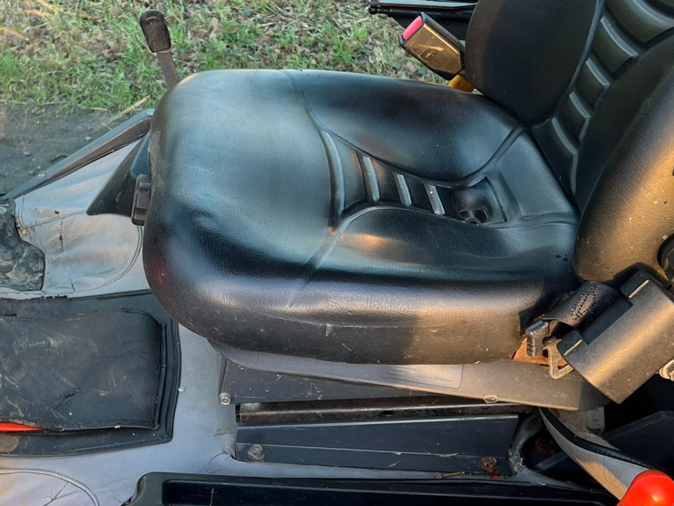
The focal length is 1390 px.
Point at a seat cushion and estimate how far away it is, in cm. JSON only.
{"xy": [351, 217], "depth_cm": 116.9}
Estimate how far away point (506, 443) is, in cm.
128.6
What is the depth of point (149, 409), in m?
1.359
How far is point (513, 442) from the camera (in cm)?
128.8
